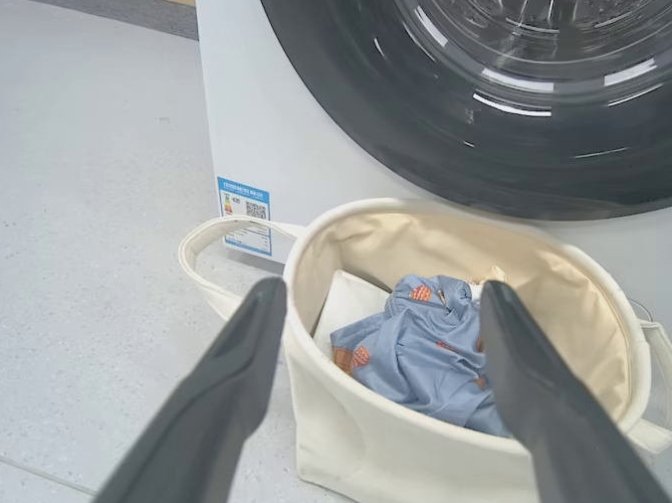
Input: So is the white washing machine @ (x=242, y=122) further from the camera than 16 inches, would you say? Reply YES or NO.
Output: YES
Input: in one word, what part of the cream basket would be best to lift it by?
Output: handles
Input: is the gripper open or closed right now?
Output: the gripper is open, with a wide gap between its fingers.
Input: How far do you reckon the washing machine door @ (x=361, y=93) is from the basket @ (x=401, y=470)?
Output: My estimate is 12.7 inches.
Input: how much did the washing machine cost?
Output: can't tell from the photo
